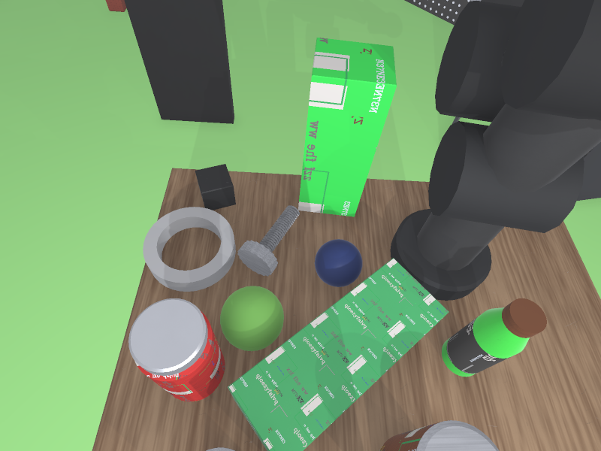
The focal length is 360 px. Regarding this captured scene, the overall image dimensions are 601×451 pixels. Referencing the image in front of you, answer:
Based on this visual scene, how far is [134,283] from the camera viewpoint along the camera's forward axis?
50.45 inches

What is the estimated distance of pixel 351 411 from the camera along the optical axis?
37.2 cm

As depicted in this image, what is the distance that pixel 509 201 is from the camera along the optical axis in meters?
0.31

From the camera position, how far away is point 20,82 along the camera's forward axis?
184.2cm

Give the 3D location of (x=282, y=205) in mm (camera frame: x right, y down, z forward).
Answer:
(-26, -28, 513)

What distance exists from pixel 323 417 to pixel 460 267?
0.24 metres

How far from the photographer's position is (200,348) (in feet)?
0.91

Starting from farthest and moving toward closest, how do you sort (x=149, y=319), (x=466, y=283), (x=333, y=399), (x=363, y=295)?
(x=466, y=283), (x=363, y=295), (x=333, y=399), (x=149, y=319)

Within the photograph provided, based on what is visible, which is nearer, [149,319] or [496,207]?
[149,319]

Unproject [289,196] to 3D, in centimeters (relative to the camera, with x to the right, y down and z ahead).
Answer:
(-1.6, -4.1, 52.3)

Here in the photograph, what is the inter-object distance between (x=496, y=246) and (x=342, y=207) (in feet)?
0.72

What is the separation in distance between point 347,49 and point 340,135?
0.08 meters

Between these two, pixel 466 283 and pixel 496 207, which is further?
pixel 466 283

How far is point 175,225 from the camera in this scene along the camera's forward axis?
1.525 feet

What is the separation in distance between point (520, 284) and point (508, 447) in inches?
7.65

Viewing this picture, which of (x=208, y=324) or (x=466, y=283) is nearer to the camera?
(x=208, y=324)

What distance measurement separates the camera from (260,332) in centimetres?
35.5

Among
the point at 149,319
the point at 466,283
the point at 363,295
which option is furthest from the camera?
the point at 466,283

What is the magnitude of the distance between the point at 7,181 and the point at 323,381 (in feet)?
5.66

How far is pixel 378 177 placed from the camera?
5.384ft

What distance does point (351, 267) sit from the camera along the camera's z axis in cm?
40.9

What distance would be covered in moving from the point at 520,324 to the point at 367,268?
19.4 centimetres

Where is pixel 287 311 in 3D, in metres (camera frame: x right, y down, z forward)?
(-0.015, 0.101, 0.427)
